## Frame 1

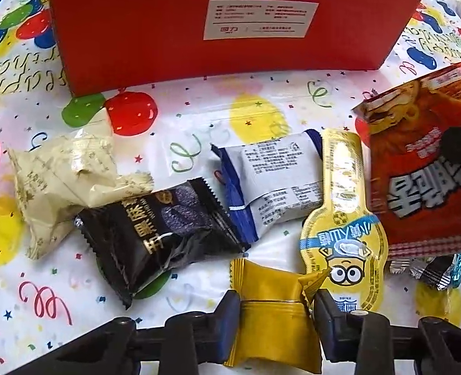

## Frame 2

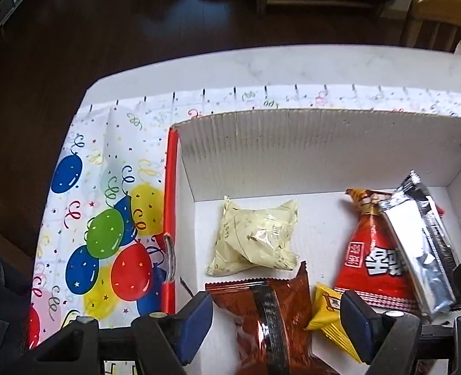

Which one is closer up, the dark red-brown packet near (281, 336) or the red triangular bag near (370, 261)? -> the dark red-brown packet
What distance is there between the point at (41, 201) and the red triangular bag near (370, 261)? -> 1.347 meters
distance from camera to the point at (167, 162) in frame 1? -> 0.213 meters
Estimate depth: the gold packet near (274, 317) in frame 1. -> 0.131 meters
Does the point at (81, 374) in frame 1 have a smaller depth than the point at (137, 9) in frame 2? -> yes
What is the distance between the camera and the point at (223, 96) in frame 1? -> 0.248 meters
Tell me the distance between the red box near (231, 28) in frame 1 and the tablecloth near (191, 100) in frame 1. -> 0.060 meters
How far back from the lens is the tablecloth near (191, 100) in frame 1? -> 0.243 meters
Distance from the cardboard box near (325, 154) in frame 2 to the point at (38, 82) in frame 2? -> 1.980 meters
